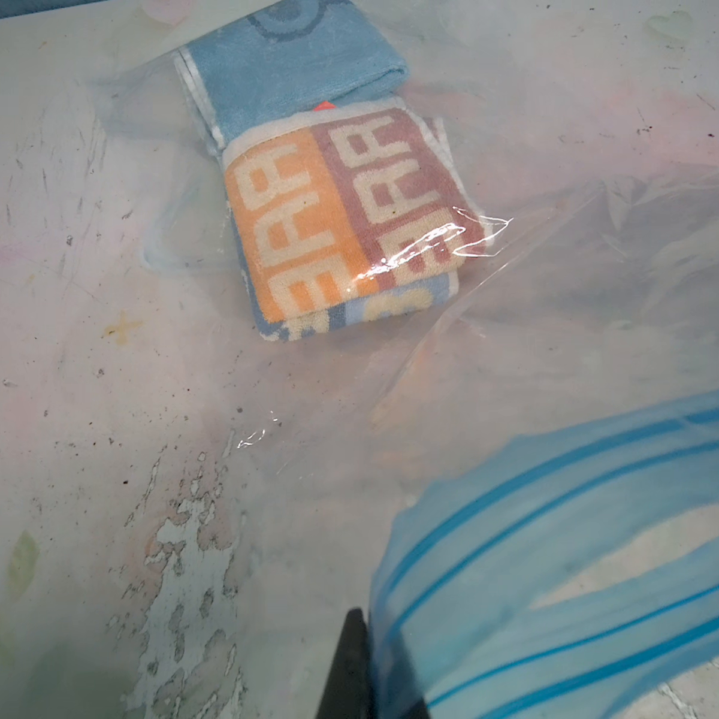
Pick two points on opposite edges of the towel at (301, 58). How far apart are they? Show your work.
Real size: about 13.9 cm
Opposite edges: (191, 95), (379, 33)
Apparent size = sqrt((379 - 191)^2 + (95 - 33)^2) = 198 px
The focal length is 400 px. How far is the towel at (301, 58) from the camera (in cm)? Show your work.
Depth = focal length * real size / apparent size = 400 * 13.9 / 198 = 28.1 cm
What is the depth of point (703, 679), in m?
0.18
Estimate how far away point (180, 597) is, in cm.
19.9
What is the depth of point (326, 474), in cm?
21.4
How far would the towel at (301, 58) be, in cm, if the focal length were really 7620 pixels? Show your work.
Depth = focal length * real size / apparent size = 7620 * 13.9 / 198 = 534.9 cm
